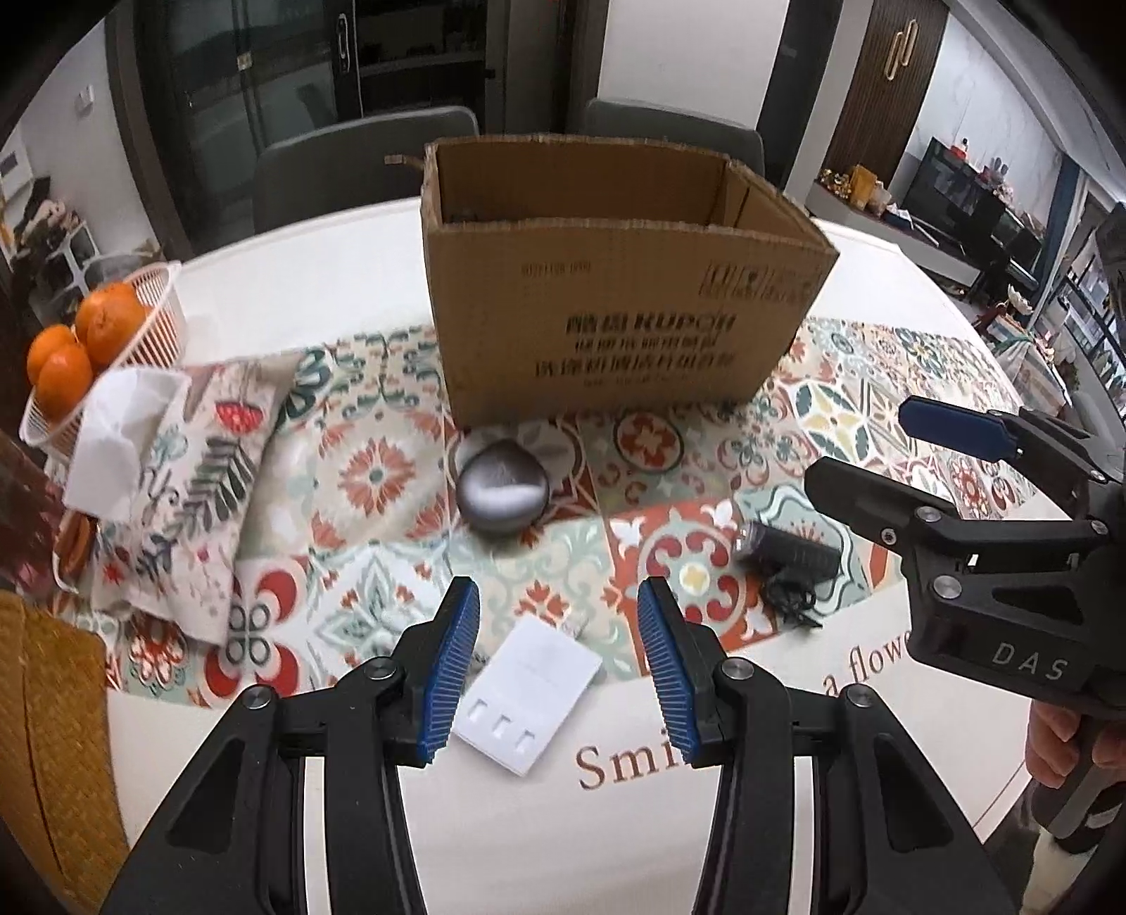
**If the open cardboard box @ x=620, y=310 were tagged 'large' and the grey rounded case @ x=502, y=486 tagged 'small', would the tags be wrong?
[a] no
[b] yes**
[a]

**Suppose the left side of the image were blacked out. Would the patterned tissue pouch be hidden?
[a] no
[b] yes**
[b]

**Would turning the camera right reduce the error in centring the patterned tissue pouch?
[a] no
[b] yes**
[a]

**Which of the patterned tissue pouch or the white flat adapter has the larger y coordinate if y increases upward in the image?
[a] the white flat adapter
[b] the patterned tissue pouch**
[b]

